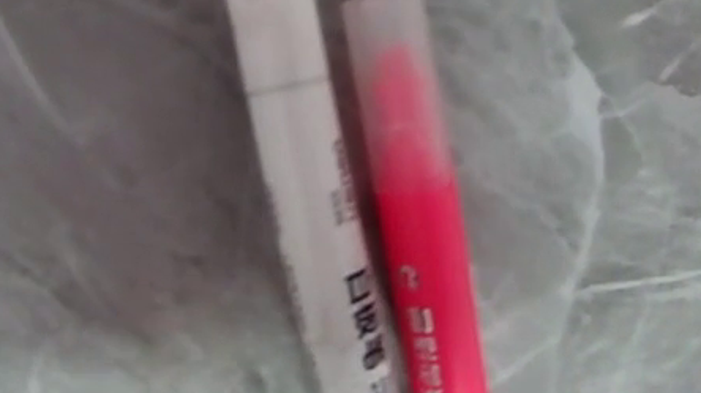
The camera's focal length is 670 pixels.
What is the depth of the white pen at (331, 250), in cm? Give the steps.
True size ~ 1.5 cm
Edge pixels: (282, 261), (365, 243)
Size in pixels = sqrt((365 - 282)**2 + (261 - 243)**2) = 85 px
Depth = focal length * true size / size in pixels = 670 * 1.5 / 85 = 11.8 cm
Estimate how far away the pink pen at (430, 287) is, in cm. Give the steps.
True size ~ 1.6 cm
Edge pixels: (391, 295), (473, 280)
Size in pixels = sqrt((473 - 391)**2 + (295 - 280)**2) = 83 px
Depth = focal length * true size / size in pixels = 670 * 1.6 / 83 = 12.9 cm
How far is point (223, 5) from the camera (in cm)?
11.7
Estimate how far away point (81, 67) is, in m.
0.109
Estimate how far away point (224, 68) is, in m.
0.118
